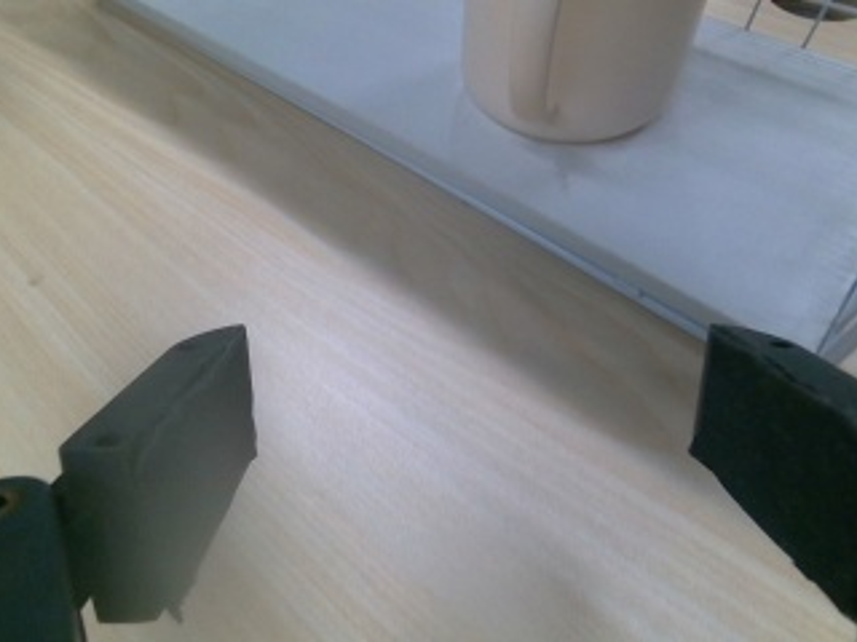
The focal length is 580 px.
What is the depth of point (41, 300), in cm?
20.7
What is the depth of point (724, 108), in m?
0.229
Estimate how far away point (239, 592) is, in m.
0.149
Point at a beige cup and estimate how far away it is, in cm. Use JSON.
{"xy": [579, 60], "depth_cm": 18.4}
